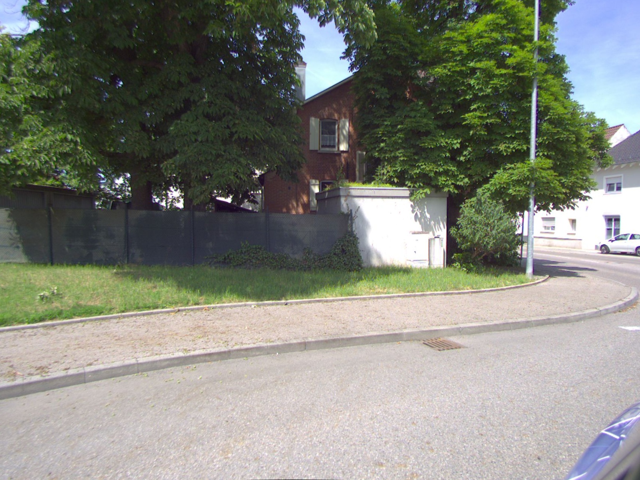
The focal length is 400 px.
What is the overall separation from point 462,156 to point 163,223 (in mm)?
9082

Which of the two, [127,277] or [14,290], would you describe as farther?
[127,277]

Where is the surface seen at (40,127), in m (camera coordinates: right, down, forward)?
(-5.97, -2.31, 8.09)

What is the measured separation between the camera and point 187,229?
34.2 feet

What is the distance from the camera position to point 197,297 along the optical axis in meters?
6.57

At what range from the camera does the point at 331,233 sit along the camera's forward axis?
10.7 metres

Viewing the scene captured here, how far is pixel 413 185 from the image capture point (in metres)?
12.6

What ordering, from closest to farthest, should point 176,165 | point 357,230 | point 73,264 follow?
point 176,165
point 73,264
point 357,230

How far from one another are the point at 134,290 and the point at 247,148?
15.3 ft

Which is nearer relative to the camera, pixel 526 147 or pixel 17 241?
pixel 17 241

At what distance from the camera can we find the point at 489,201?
35.9 ft

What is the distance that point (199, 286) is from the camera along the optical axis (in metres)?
7.44

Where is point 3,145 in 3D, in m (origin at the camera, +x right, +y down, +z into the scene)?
(-6.85, -1.98, 8.16)

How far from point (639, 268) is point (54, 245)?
22308 mm

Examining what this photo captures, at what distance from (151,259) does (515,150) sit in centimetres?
1085

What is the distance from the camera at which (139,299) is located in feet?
20.5

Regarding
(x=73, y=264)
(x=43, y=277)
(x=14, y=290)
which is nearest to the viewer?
(x=14, y=290)

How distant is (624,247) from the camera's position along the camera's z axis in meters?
27.5

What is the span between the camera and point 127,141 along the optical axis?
8968 millimetres

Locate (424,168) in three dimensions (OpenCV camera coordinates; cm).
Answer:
(314, -208, 1221)

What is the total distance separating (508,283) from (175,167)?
26.9 feet

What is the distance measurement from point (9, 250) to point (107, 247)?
2759 millimetres

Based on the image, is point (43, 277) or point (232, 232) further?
point (232, 232)
